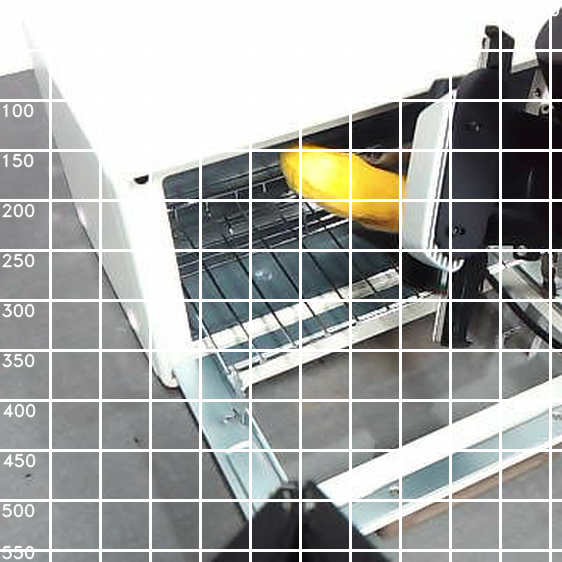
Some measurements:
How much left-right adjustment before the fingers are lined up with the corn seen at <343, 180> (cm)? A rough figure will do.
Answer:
right by 2 cm
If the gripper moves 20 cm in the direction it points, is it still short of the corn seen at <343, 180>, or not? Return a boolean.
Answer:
true
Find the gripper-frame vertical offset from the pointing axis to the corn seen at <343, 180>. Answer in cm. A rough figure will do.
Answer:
up by 3 cm
